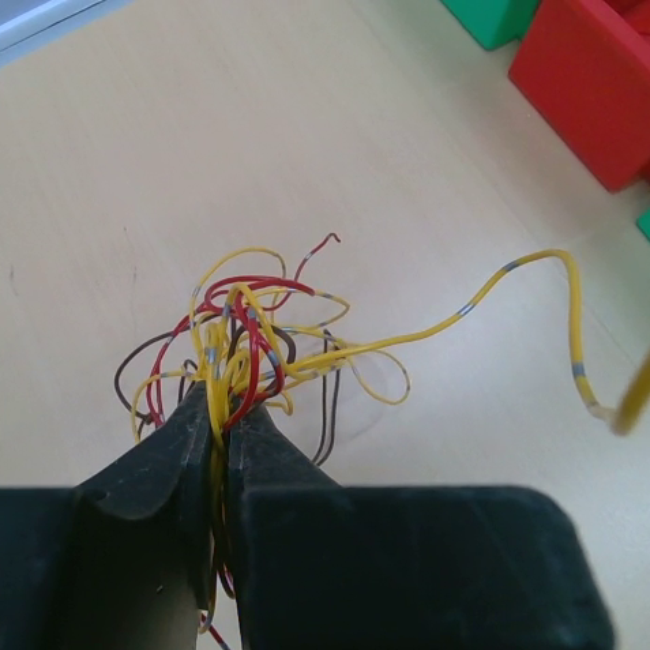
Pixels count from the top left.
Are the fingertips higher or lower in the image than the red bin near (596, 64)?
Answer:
In the image, the fingertips appear lower than the red bin near (596, 64).
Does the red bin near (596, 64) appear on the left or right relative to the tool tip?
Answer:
That's right.
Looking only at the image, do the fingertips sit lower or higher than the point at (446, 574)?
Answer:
The fingertips are higher in the image.
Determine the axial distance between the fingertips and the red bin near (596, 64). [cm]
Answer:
It's 19.4 cm.
